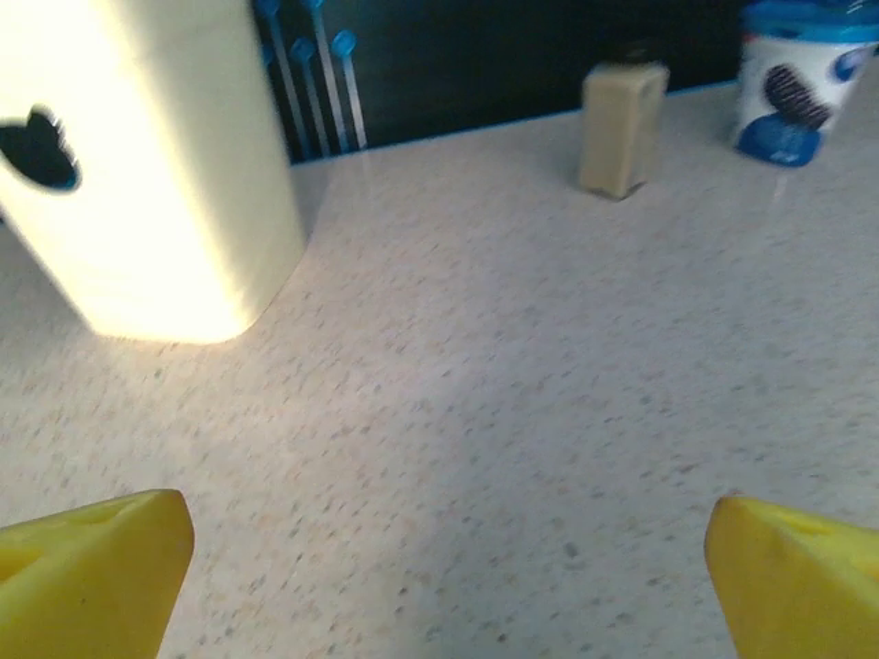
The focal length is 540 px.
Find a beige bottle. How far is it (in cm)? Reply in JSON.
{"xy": [624, 89], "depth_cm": 33.8}
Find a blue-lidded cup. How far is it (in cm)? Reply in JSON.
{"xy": [806, 51], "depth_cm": 35.0}
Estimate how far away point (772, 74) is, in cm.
37.4
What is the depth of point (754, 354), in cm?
26.6
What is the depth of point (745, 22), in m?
0.380
